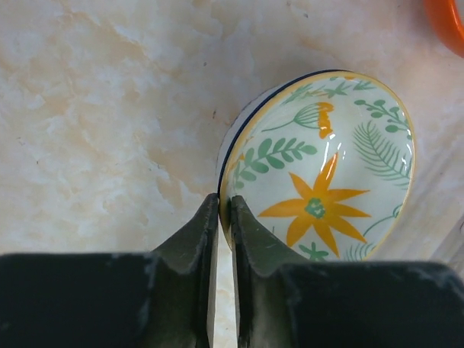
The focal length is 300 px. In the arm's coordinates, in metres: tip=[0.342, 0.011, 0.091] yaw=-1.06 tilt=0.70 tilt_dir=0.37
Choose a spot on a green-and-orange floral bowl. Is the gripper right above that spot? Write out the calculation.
Green-and-orange floral bowl: at (317, 155)
Where the gripper would land: (226, 203)
Offset right in the image: about 0.065 m
Offset up in the image: about 0.016 m
Image right, in the arm's axes = (cos(yaw), sin(yaw)) = (cos(-1.06), sin(-1.06)) = (0.489, -0.872)
Image up, in the arm's axes = (-sin(yaw), cos(yaw)) = (0.872, 0.489)
Move = offset right * image right + offset up * image up = 0.065 * (0.489, -0.872) + 0.016 * (0.872, 0.489) = (0.046, -0.049) m
Goal = tip + move = (0.342, 0.011) + (0.046, -0.049) = (0.388, -0.038) m
Distance to move = sqrt(0.046^2 + (-0.049)^2) = 0.067 m
Lined up (within 0.02 m)? 0.067 >= 0.02, so no
